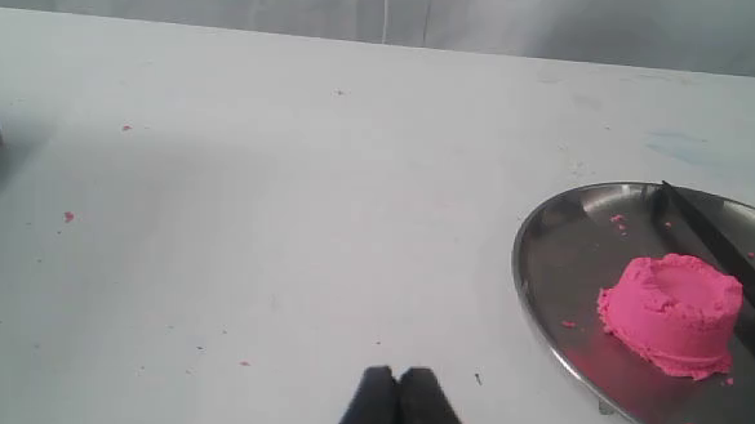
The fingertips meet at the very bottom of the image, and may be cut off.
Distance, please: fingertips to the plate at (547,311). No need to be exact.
Around 10 in
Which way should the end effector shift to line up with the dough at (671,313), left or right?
Right
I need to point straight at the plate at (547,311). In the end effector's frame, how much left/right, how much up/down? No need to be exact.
Right: 4 in / down: 4 in
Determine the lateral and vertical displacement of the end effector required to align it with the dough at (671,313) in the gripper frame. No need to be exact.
Right: 6 in / down: 3 in
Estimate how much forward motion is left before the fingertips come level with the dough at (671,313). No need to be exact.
Around 8 in
